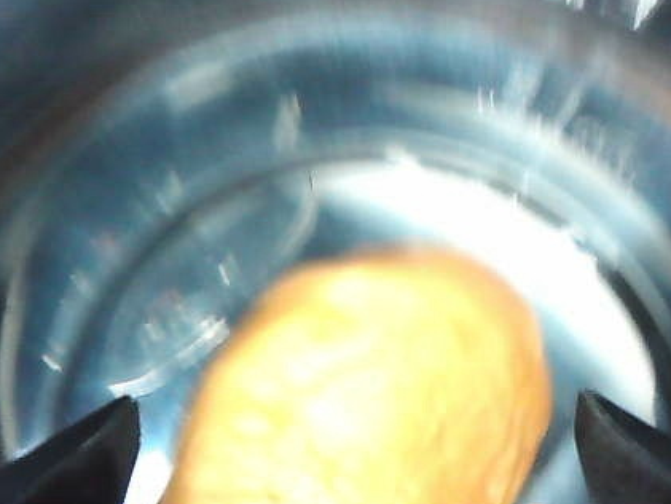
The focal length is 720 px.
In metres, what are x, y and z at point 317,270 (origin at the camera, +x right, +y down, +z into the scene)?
(-0.002, 0.003, 0.099)

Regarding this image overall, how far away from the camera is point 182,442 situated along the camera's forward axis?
9.3 cm

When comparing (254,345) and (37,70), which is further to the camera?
(37,70)

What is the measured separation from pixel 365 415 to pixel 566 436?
8.1cm

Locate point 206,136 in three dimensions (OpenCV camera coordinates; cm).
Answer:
(-2.7, -2.5, 15.4)

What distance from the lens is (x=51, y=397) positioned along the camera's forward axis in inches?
6.40

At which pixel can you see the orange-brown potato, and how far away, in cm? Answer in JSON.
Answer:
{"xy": [361, 456], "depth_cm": 8.7}

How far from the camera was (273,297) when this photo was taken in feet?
0.323

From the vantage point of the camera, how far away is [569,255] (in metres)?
0.154

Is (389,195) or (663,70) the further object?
(389,195)

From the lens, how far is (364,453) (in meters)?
0.087

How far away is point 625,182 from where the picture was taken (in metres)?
0.142

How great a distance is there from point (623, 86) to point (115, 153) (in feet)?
0.328

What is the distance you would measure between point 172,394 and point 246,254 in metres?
0.036

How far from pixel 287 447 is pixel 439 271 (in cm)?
3.0

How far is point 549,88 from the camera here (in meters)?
0.138

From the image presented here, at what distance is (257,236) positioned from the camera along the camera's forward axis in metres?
0.167

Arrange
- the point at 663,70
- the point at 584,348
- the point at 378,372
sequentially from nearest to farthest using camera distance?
the point at 378,372 < the point at 663,70 < the point at 584,348
